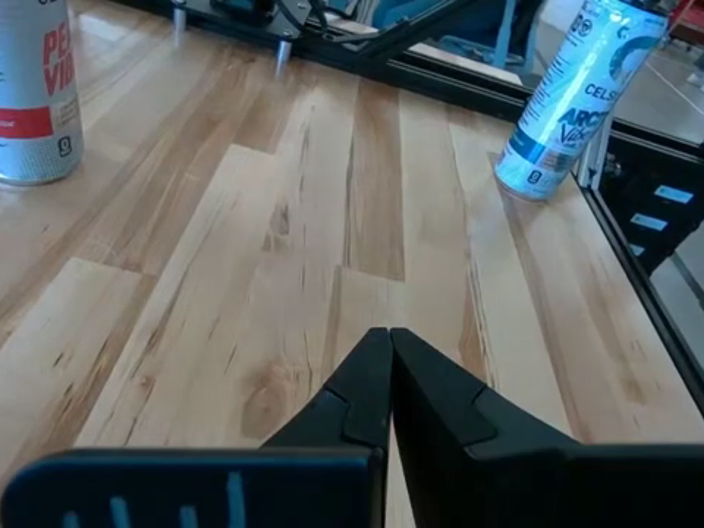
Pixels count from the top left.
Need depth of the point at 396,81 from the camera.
About 51.5 centimetres.
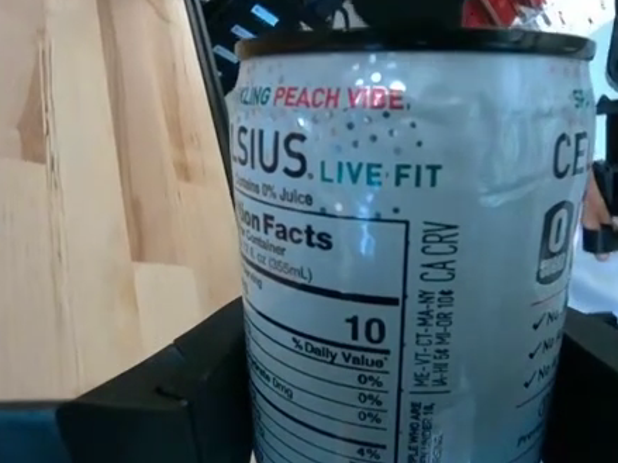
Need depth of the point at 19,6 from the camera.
About 31.2 centimetres.
